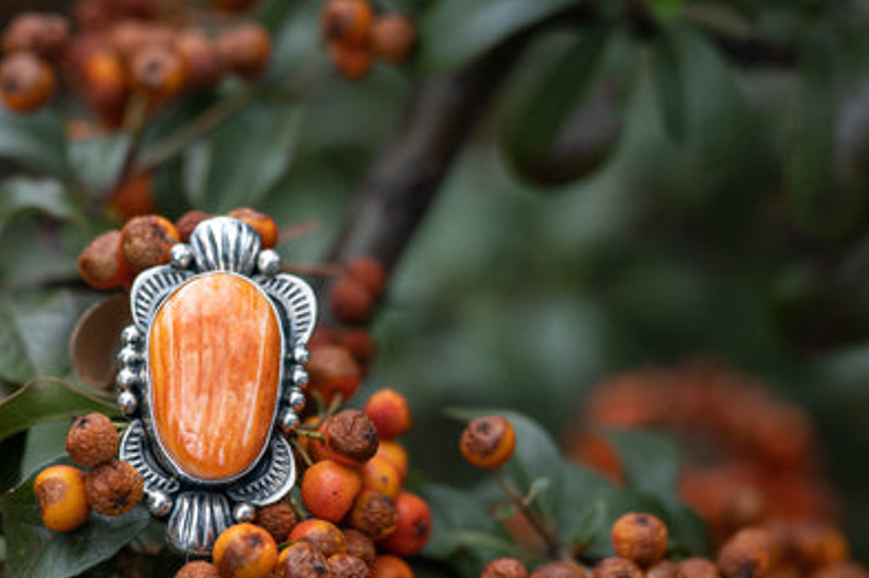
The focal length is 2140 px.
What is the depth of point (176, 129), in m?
0.300
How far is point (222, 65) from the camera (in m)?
0.296
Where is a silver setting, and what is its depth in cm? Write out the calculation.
Position in the image: (136, 399)
Opposite edges: (198, 550), (229, 222)
Size in pixels = √((229 - 198)² + (550 - 222)²) = 329 px
Physical size ≈ 3.7 cm
Distance = focal length × physical size / size in pixels = 2140 × 3.7 / 329 = 24.1 cm
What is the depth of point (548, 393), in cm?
44.4
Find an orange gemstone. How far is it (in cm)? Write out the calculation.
Position in the image: (216, 375)
Opposite edges: (209, 481), (220, 273)
Size in pixels = √((220 - 209)² + (481 - 273)²) = 208 px
Physical size ≈ 2.3 cm
Distance = focal length × physical size / size in pixels = 2140 × 2.3 / 208 = 23.7 cm
